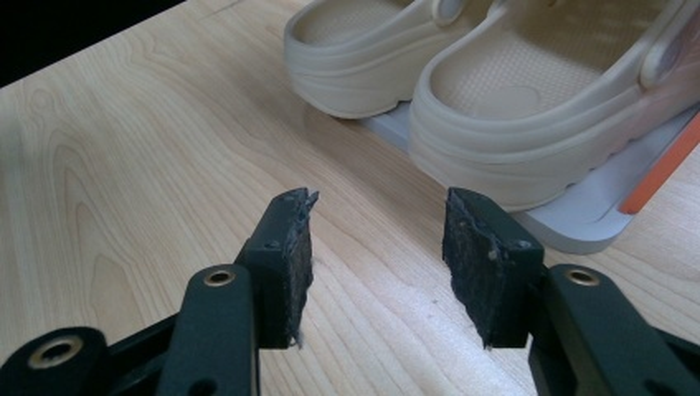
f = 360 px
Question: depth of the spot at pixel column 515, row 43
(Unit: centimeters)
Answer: 20.3 cm.

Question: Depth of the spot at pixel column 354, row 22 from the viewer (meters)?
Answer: 0.252 m.

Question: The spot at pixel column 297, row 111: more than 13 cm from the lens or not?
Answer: Yes.

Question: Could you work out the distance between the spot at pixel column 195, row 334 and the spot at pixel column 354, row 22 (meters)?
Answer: 0.246 m.

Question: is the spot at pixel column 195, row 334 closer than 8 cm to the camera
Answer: Yes.

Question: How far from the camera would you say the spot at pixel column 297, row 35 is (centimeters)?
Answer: 23.1 cm.

